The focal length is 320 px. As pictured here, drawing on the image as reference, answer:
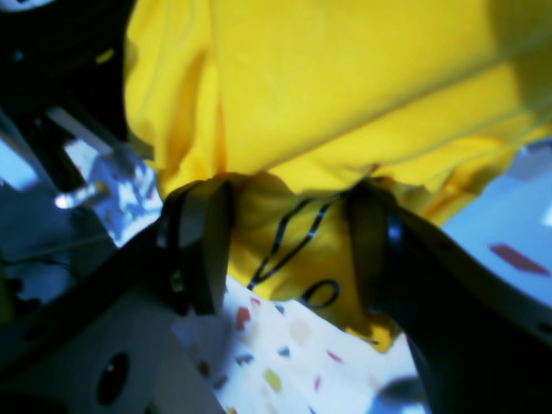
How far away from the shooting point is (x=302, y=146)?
0.085 m

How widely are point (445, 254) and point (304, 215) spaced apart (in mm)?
44

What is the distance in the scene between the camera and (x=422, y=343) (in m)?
0.073

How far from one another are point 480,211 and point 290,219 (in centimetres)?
5.7

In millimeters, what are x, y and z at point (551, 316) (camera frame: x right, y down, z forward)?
(47, 19, 52)

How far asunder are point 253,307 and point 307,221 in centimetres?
6.8

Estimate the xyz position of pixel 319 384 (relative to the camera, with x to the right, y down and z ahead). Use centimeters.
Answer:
(1.9, 7.7, 13.6)

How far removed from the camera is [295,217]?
0.333 feet

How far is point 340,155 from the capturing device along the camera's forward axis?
84mm

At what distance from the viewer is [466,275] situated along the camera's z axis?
2.45 inches

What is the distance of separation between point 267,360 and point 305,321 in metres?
0.036

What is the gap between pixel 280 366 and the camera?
148 mm

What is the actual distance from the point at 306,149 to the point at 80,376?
0.069 meters

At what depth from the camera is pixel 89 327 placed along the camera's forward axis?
5.7 cm

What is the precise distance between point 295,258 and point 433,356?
0.163 ft

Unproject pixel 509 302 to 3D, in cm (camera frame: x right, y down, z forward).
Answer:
(4.2, 1.7, 5.6)

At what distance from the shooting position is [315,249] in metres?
0.104

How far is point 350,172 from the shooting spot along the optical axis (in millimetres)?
84
